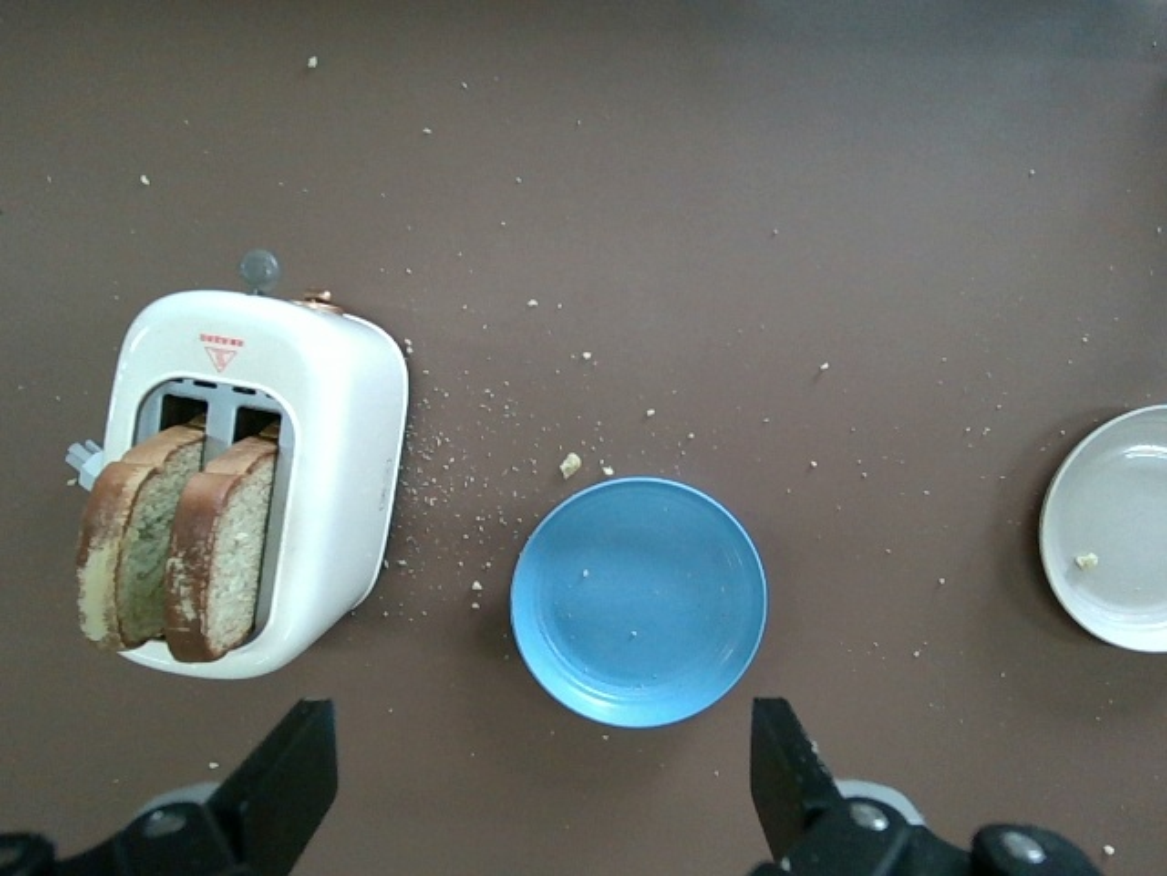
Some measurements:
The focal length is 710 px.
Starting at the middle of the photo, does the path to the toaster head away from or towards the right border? Away from
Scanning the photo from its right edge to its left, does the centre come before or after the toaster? Before
